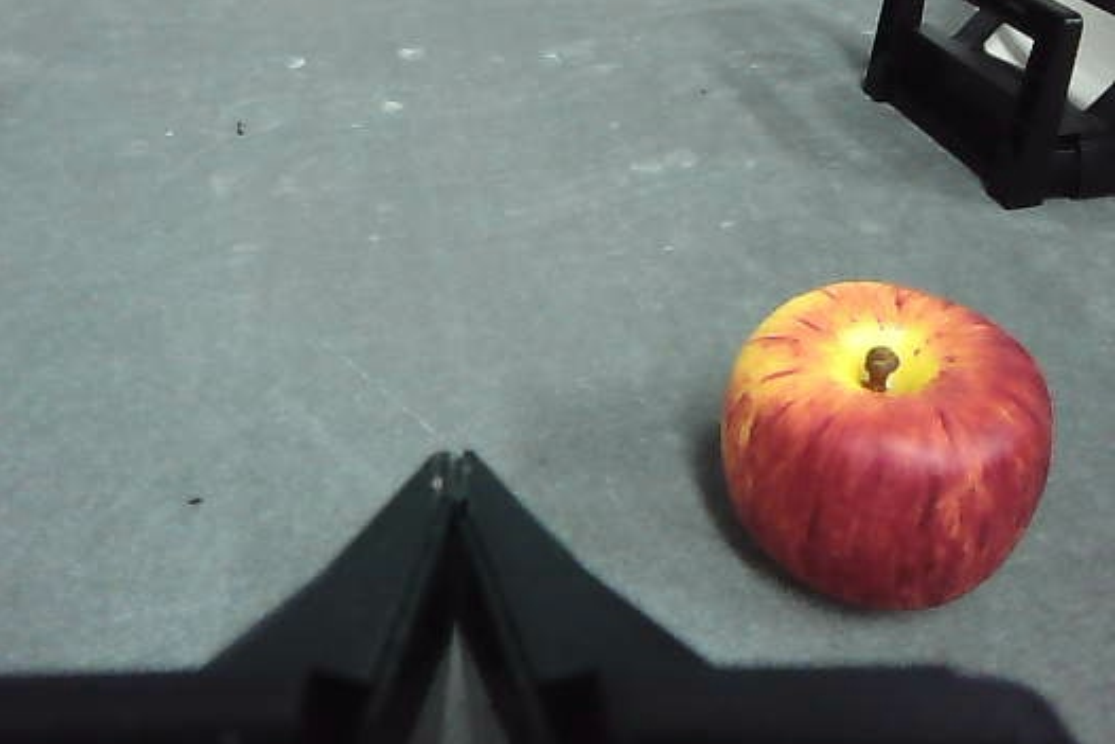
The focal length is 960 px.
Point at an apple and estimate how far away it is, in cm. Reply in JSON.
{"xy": [887, 435], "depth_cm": 20.6}
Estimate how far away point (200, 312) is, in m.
0.350
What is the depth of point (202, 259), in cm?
38.0
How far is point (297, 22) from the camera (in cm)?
60.3
